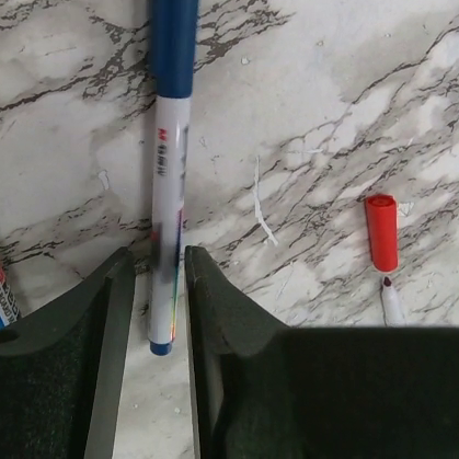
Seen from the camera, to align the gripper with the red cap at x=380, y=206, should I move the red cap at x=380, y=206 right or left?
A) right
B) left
B)
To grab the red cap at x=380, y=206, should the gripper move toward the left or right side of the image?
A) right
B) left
A)
